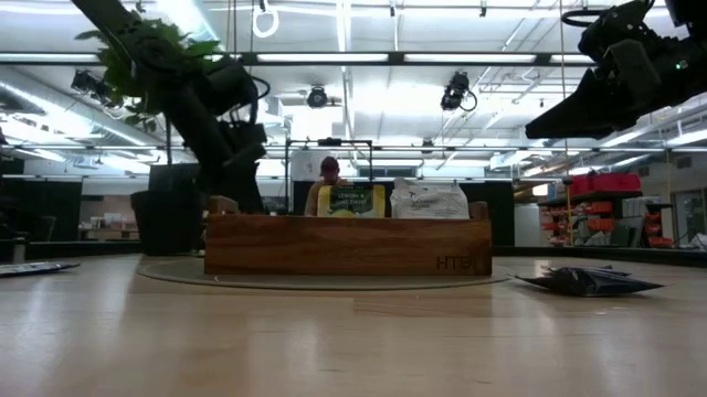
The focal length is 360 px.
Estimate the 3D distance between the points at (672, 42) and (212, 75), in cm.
54.2
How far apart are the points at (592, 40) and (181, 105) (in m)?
0.504
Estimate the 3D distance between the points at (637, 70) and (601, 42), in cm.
9.4
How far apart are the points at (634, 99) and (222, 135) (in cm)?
48.3
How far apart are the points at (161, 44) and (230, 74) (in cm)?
9.4
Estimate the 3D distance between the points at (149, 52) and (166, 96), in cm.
5.7
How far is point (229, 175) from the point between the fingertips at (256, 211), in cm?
11.3
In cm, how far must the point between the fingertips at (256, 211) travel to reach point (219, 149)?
11.5
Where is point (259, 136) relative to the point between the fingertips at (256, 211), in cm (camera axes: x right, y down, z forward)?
0.7, -11.8, -1.5
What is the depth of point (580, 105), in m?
0.370
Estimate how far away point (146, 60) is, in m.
0.466
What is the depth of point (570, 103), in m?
0.373
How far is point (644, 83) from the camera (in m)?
0.294
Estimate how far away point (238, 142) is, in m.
0.537
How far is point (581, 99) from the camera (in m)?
0.369
